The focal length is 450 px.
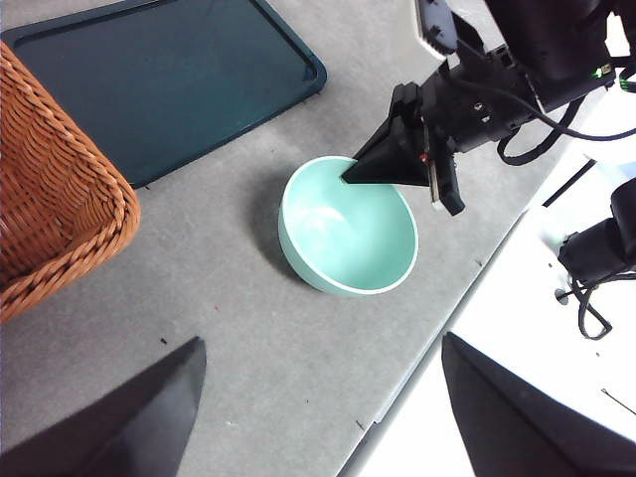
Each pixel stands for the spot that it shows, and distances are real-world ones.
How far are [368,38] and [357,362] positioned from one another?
0.401 meters

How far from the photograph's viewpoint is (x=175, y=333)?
321 millimetres

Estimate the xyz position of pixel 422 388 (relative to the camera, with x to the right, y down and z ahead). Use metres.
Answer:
(0.083, 0.127, 0.386)

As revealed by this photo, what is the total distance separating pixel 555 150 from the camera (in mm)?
635

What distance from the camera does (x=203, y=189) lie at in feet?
1.243

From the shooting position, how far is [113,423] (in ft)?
0.263

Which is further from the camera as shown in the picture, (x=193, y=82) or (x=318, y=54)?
(x=318, y=54)

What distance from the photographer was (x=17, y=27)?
0.363 meters

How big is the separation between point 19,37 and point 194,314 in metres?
0.262

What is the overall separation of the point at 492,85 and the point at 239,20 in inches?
11.57

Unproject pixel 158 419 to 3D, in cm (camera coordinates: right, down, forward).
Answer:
(-3.5, 3.7, 9.4)

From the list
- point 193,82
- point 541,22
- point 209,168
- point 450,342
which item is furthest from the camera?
point 193,82

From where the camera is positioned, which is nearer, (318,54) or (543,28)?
(543,28)

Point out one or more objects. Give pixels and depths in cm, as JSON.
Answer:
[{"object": "tray", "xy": [169, 79], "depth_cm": 40.6}]

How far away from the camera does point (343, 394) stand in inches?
13.95

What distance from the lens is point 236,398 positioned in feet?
1.049

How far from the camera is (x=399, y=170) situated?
1.199 feet

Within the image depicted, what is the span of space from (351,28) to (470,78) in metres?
0.296
